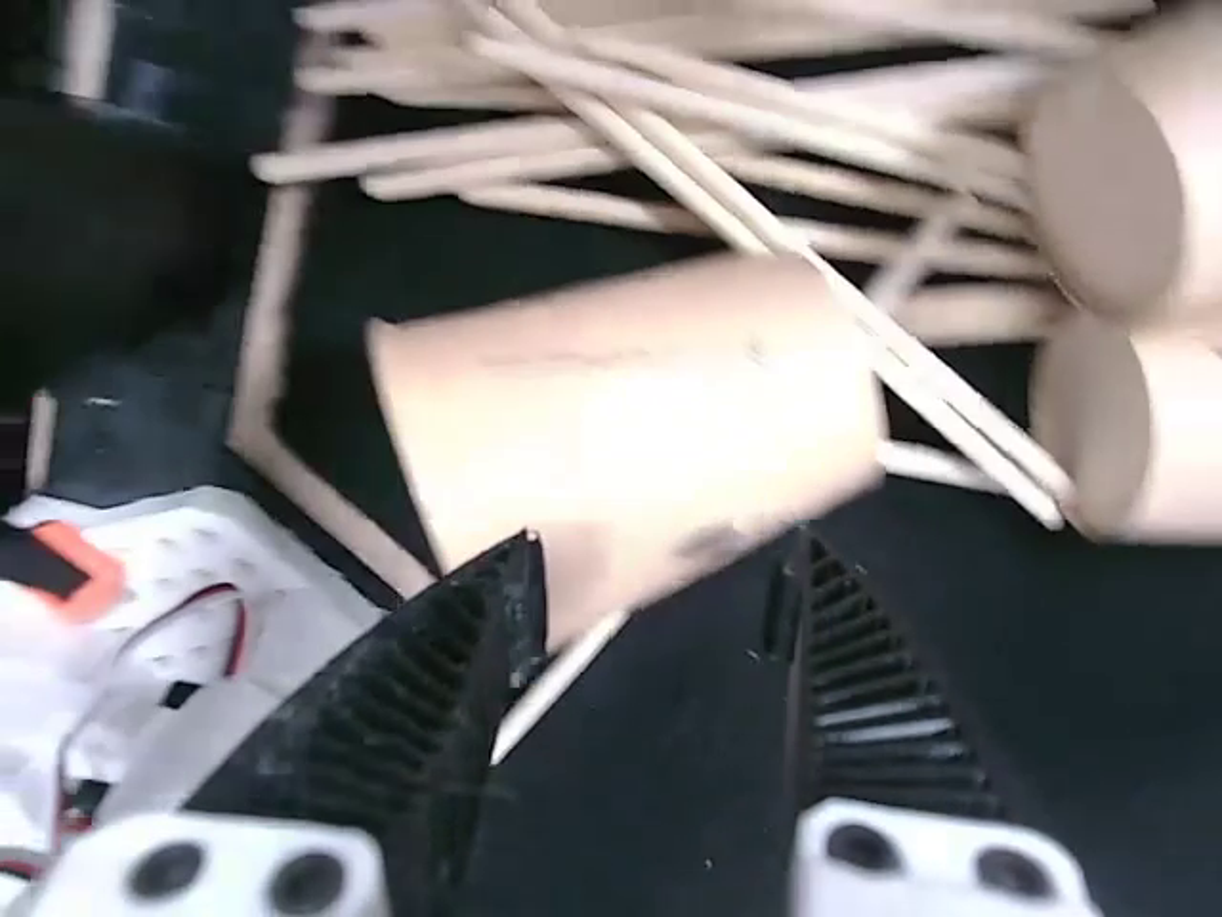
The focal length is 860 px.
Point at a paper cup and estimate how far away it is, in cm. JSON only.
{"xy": [631, 409], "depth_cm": 16.1}
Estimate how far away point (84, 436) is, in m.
0.20
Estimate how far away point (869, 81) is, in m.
0.20
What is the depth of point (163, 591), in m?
0.20
